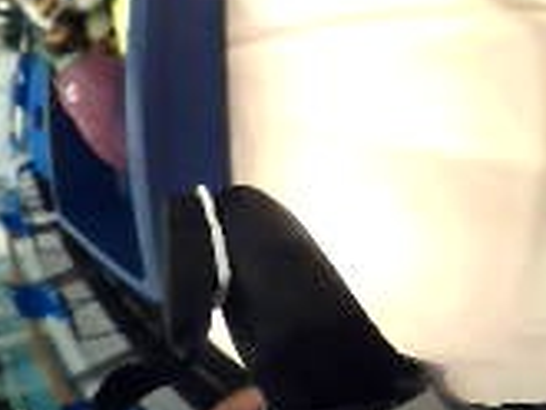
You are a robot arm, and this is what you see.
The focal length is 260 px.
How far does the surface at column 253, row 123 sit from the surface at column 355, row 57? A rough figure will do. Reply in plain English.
Looks like 90 mm.
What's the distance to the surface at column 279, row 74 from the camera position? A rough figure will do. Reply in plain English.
It's 168 mm away.
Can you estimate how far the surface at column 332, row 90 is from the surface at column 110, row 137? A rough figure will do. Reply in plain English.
Somewhere around 183 mm.
